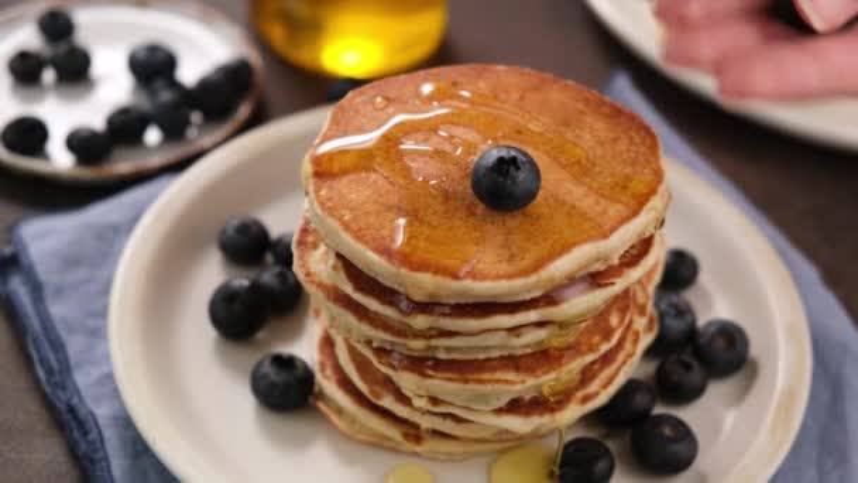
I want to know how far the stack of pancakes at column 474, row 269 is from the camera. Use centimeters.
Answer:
31.9 centimeters.
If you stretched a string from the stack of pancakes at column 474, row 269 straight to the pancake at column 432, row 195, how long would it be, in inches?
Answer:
1.0 inches.
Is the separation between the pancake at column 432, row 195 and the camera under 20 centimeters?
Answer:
No.
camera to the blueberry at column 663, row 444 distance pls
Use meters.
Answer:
0.352 meters.
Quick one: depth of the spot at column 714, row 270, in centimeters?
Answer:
41.4 centimeters.
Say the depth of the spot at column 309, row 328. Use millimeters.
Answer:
393 millimeters.
